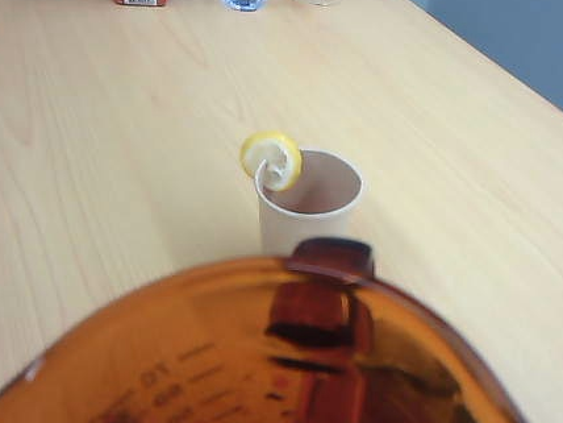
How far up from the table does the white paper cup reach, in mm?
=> As it sits, the white paper cup is 95 mm tall.
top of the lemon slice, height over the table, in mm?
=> Measured up from the table, the highest point of the lemon slice is at 108 mm.
